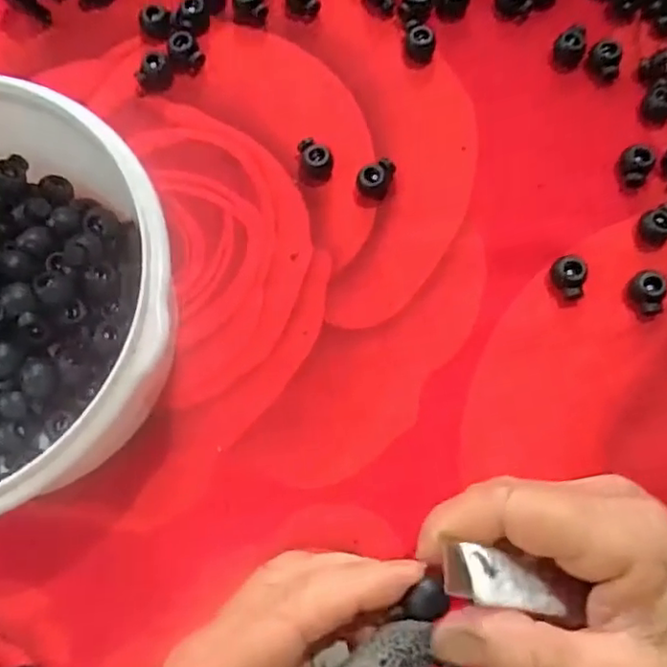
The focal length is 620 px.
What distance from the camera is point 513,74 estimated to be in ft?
1.025

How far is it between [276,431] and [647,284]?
0.176 metres

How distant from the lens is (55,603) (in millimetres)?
255

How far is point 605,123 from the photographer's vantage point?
30.7cm

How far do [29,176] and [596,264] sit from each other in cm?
25.9

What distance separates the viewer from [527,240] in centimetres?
29.1

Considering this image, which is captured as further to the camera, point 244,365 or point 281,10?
point 281,10

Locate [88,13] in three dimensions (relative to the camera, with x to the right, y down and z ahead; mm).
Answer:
(-129, -168, 329)

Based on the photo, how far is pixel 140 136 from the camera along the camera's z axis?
30.8cm

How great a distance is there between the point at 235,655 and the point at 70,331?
5.86 inches

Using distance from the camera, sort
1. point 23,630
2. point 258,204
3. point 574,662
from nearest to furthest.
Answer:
point 574,662, point 23,630, point 258,204

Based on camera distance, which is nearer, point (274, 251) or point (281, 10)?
point (274, 251)

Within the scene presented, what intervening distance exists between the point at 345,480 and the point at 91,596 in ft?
0.374

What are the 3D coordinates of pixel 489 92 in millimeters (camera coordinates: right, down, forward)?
(77, -120, 310)

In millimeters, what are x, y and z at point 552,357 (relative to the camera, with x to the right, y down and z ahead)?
(98, 11, 280)

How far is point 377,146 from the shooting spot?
30.6 centimetres

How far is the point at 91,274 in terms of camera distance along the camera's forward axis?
0.862 feet

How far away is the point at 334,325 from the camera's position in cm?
28.6

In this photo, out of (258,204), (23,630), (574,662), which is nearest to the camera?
(574,662)

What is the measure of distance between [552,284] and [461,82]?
0.112 meters

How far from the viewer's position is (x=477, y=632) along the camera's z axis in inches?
7.06

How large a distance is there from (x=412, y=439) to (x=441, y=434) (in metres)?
0.013

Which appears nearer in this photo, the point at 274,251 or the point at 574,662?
the point at 574,662
